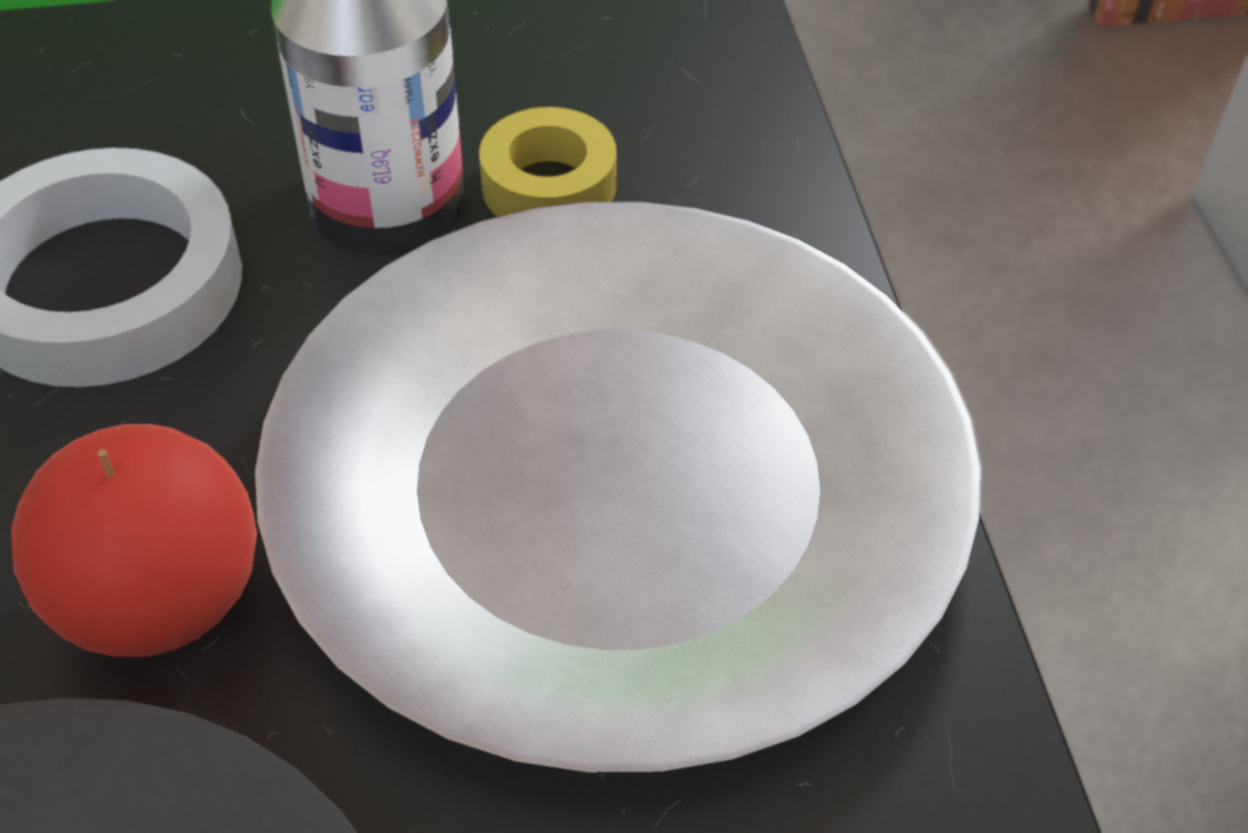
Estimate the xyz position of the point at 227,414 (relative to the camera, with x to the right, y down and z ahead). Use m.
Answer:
(-0.144, -0.001, 0.564)

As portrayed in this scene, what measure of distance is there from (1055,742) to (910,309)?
143.9 centimetres

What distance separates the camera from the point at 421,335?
1.882 ft

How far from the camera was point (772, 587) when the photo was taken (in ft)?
1.685

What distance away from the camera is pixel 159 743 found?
458mm

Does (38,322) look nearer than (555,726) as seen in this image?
No

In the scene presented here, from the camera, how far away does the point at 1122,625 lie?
5.250 feet

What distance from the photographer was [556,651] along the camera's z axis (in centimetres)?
49.6

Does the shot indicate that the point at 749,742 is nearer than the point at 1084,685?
Yes

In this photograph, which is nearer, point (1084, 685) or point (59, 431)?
point (59, 431)

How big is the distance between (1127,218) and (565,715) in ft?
5.582

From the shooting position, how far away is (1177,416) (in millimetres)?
1783

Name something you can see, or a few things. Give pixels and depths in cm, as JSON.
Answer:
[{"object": "plate", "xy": [617, 487], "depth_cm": 54.0}]

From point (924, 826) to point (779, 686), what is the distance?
2.34 inches

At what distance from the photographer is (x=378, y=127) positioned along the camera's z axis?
569 millimetres

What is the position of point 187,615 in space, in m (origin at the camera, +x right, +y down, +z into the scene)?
(-0.131, 0.060, 0.467)

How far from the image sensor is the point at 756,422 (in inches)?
22.01

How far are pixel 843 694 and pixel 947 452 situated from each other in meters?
0.106
